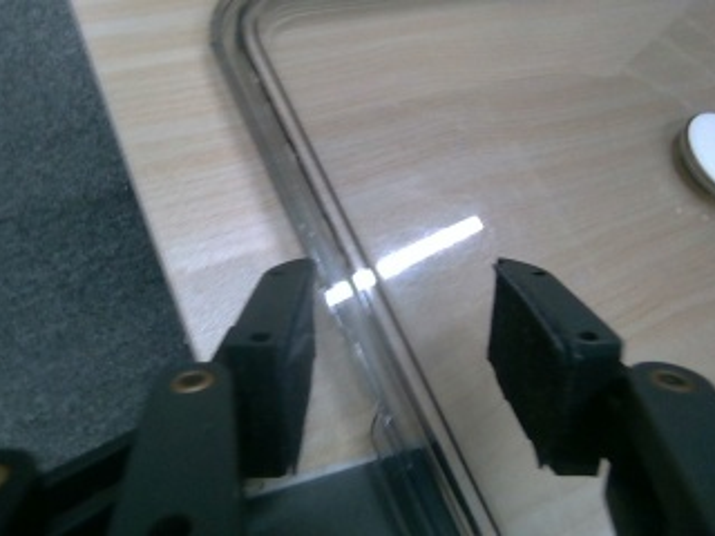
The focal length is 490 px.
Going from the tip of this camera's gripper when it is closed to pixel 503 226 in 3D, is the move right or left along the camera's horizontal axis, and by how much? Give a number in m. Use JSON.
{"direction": "right", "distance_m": 0.030}

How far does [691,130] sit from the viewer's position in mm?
161

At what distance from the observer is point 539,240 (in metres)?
0.14

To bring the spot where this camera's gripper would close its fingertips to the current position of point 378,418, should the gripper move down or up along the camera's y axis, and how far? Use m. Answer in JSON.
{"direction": "down", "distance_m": 0.023}

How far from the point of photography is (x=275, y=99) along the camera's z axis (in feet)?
0.42

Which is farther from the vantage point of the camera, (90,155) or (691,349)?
(90,155)

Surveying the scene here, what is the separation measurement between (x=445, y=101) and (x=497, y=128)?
0.69 inches

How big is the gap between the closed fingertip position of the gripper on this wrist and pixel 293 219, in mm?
31

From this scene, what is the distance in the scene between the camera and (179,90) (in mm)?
122

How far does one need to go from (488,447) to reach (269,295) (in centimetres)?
6.1

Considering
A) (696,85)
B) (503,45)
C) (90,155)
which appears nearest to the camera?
(503,45)

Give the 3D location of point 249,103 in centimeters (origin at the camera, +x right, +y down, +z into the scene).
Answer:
(-2.8, -4.3, 12.6)

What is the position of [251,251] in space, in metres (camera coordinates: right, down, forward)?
(-0.025, -0.004, 0.112)

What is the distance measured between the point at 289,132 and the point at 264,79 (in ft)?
0.06

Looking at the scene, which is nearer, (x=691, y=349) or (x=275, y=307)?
(x=275, y=307)

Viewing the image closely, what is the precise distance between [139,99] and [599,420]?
119 millimetres

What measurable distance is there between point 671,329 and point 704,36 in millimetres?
138

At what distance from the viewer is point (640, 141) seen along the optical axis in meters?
0.16

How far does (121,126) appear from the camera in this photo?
116 mm

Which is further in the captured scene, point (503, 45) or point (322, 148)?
point (503, 45)

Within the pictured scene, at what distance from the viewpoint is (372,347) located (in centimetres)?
10.0

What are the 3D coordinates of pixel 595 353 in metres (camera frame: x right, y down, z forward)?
(0.030, 0.011, 0.061)

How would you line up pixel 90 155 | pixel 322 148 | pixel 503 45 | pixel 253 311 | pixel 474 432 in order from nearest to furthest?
pixel 253 311 < pixel 474 432 < pixel 322 148 < pixel 503 45 < pixel 90 155

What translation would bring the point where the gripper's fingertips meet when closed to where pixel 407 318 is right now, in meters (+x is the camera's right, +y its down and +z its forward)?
(0.002, 0.006, 0.003)

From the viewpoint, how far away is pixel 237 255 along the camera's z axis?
11.1 cm

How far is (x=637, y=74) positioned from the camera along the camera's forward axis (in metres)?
0.17

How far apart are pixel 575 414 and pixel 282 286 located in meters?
0.05
